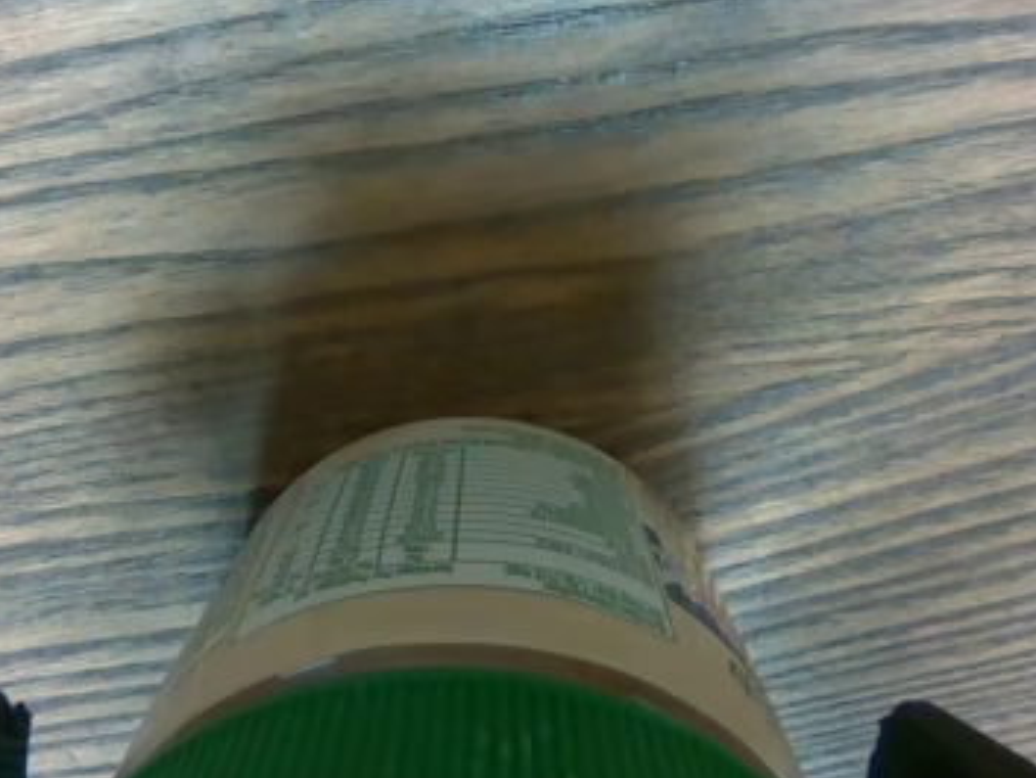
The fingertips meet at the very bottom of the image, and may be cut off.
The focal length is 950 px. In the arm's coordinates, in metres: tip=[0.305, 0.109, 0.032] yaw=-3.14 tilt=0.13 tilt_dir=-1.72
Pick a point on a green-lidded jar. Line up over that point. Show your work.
Green-lidded jar: at (462, 594)
Where the gripper would land: (470, 562)
Error right in the image ≈ -0.001 m
Error up in the image ≈ 0.022 m, ignoring height (the point only appears below the landing spot because of the viewpoint)
Image right, in the arm's axes = (cos(yaw), sin(yaw)) = (cos(-3.14), sin(-3.14)) = (-1.000, -0.002)
Image up, in the arm's axes = (-sin(yaw), cos(yaw)) = (0.002, -1.000)
Move = error right · image right + error up · image up = -0.001 · (-1.000, -0.002) + 0.022 · (0.002, -1.000) = (0.001, -0.022) m
Goal = tip + move = (0.305, 0.109) + (0.001, -0.022) = (0.306, 0.087) m
Length of the move = √(0.001² + (-0.022)²) = 0.022 m
Lined up before moving (within 0.02 m)? 0.022 ≥ 0.02, so no
